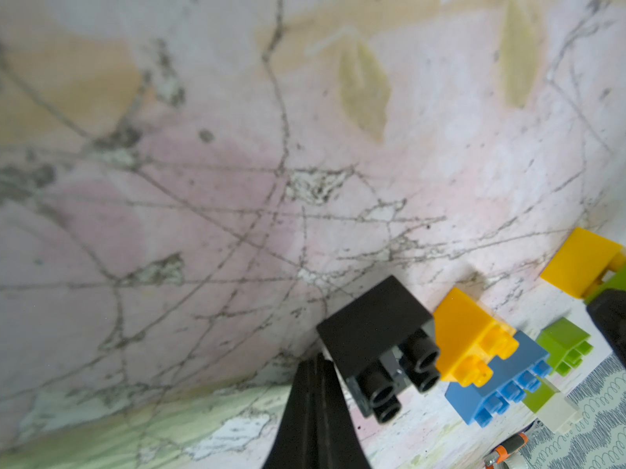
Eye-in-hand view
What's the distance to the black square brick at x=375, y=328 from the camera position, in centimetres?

8.1 centimetres

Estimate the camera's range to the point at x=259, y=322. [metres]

0.075 metres

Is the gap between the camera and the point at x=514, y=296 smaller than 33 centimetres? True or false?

true

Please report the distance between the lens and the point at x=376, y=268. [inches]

3.4 inches

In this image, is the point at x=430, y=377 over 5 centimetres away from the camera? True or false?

true

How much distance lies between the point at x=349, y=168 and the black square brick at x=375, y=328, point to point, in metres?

0.047 metres

